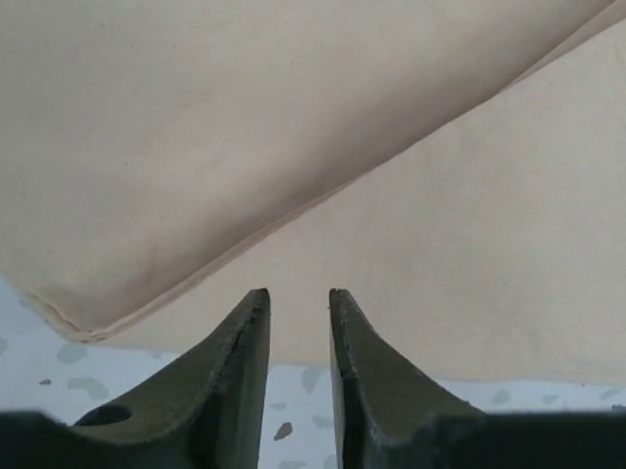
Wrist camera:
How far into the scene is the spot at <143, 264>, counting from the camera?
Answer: Its depth is about 25.7 cm.
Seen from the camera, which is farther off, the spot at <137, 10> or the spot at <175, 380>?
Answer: The spot at <137, 10> is farther.
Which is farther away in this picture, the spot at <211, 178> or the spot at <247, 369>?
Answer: I think the spot at <211, 178>.
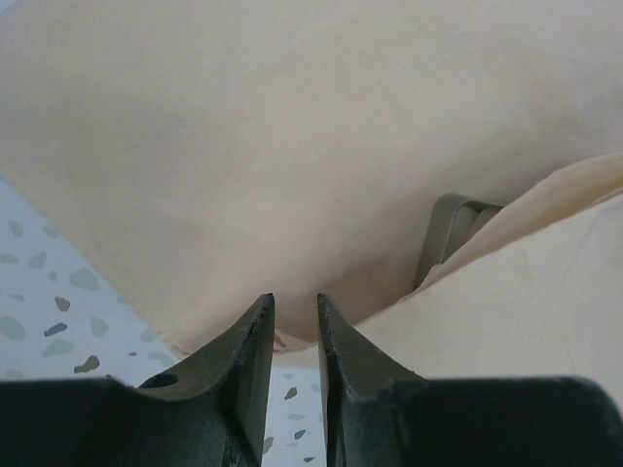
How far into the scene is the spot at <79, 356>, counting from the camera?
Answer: Its depth is about 26.4 cm.
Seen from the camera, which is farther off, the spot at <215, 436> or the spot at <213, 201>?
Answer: The spot at <213, 201> is farther.
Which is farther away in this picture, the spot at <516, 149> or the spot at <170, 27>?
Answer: I think the spot at <516, 149>.
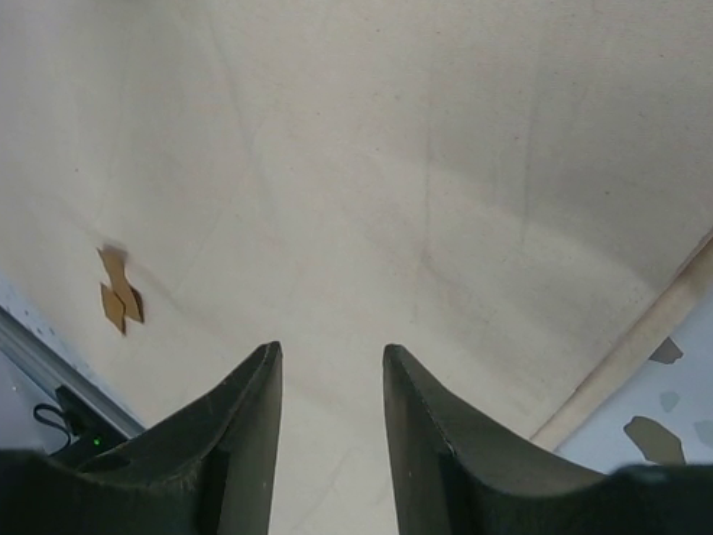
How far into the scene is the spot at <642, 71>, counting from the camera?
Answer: Its depth is about 14.1 cm.
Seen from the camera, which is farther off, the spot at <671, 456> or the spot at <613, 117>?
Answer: The spot at <671, 456> is farther.
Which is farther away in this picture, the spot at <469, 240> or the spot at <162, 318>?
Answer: I think the spot at <162, 318>.
